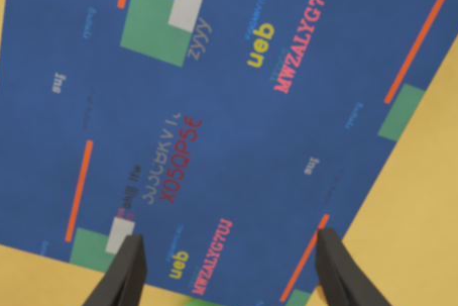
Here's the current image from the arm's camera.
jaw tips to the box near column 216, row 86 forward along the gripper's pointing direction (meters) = 0.094
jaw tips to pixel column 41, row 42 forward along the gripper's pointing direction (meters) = 0.095
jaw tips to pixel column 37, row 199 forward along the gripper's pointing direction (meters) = 0.095
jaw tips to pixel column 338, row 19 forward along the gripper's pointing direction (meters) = 0.093
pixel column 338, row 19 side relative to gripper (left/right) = right
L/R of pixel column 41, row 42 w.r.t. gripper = left
